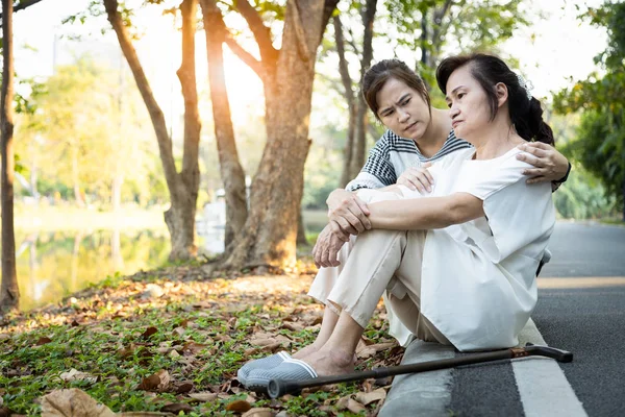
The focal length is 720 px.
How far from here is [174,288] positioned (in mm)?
7547

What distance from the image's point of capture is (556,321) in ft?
14.5

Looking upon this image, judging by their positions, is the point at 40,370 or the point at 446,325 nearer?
the point at 446,325

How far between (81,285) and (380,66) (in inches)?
371

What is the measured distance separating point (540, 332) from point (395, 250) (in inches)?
53.9

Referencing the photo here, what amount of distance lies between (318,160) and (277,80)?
61827mm

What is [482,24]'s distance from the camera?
65.2ft

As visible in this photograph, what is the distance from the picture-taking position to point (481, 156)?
3396 millimetres

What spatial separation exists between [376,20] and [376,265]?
59.3 ft

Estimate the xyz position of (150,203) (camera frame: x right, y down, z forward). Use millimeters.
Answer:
(-14914, -432, 66000)

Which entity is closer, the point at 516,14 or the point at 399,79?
the point at 399,79

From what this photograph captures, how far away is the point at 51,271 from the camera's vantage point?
15.3 m

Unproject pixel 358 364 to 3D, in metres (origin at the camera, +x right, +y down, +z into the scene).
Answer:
(0.23, 0.79, 3.63)

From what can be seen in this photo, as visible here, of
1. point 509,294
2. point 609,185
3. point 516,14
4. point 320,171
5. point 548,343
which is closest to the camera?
point 509,294

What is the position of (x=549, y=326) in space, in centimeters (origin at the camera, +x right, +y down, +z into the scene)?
(139, 69, 420)

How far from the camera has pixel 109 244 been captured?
902 inches

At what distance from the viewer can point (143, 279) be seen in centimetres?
878

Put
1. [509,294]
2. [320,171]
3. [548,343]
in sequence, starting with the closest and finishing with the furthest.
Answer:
[509,294], [548,343], [320,171]

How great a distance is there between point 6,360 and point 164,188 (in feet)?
175

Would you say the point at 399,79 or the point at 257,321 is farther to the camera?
the point at 257,321

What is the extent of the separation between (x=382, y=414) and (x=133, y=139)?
40.2 meters

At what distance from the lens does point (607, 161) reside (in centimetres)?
2647

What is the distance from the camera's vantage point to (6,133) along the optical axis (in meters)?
7.09
